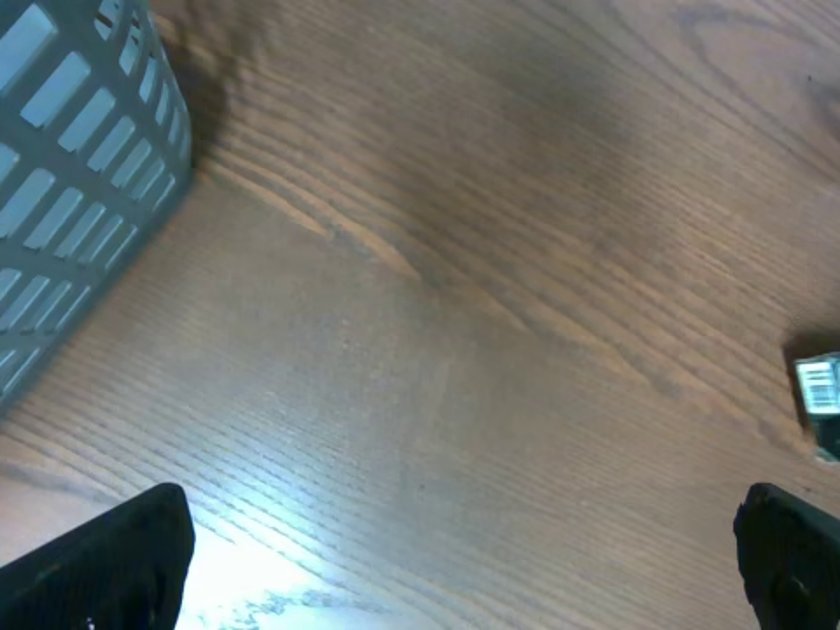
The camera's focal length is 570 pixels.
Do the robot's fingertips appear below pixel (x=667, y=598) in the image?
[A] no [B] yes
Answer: A
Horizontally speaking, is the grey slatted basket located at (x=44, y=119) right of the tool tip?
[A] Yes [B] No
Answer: B
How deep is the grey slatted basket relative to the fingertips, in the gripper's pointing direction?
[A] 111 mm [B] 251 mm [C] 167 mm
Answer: A
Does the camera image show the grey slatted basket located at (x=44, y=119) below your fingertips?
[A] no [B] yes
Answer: A
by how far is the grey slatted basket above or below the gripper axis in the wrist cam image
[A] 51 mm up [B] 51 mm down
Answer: A
